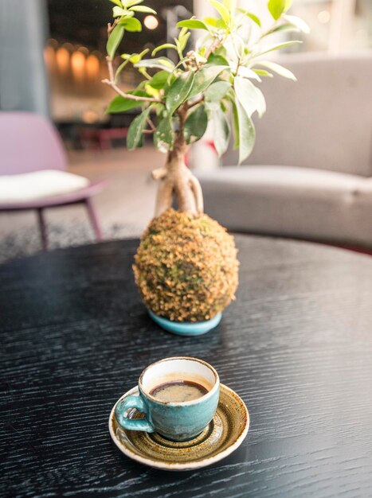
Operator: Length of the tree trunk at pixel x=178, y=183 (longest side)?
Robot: 9 centimetres.
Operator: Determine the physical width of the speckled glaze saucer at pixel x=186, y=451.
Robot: 11 centimetres.
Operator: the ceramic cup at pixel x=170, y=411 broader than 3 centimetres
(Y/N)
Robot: Y.
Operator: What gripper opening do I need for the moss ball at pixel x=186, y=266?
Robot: 12 centimetres.
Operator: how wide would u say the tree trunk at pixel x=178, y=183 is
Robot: 5 centimetres.
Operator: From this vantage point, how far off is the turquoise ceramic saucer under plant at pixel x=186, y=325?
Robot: 66 centimetres.
